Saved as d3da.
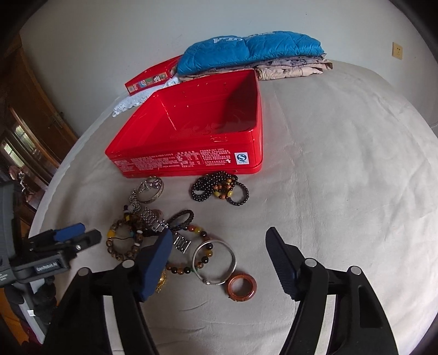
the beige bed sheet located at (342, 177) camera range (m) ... 0.177
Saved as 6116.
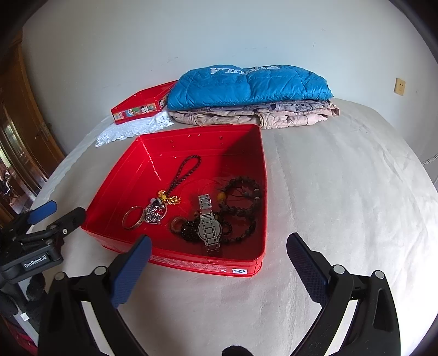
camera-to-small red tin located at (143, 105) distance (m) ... 0.489
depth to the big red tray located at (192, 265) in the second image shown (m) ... 0.166
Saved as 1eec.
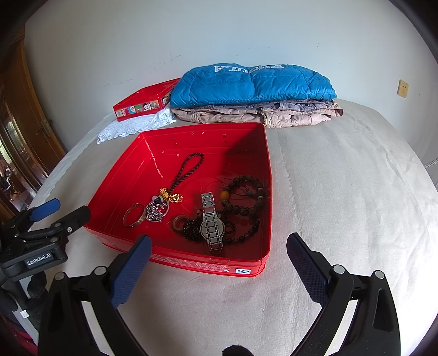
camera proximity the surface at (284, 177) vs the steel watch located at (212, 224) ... steel watch located at (212, 224)
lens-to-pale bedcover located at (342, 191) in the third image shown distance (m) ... 0.228
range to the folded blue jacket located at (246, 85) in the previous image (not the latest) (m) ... 0.381
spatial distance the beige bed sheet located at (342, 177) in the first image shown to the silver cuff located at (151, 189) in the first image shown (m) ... 0.279
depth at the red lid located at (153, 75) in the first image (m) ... 0.508
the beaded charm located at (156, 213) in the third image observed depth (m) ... 0.246
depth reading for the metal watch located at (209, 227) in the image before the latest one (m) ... 0.207
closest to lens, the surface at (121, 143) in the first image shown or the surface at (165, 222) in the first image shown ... surface at (165, 222) in the first image shown
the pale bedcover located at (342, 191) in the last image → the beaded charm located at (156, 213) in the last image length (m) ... 0.308
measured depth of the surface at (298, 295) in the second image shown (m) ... 0.149
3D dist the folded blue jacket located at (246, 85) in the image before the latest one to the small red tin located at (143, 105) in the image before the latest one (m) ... 0.353
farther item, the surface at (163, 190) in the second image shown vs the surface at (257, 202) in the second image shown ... surface at (163, 190) in the second image shown
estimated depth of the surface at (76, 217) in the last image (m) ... 0.119
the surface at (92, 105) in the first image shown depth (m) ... 0.890
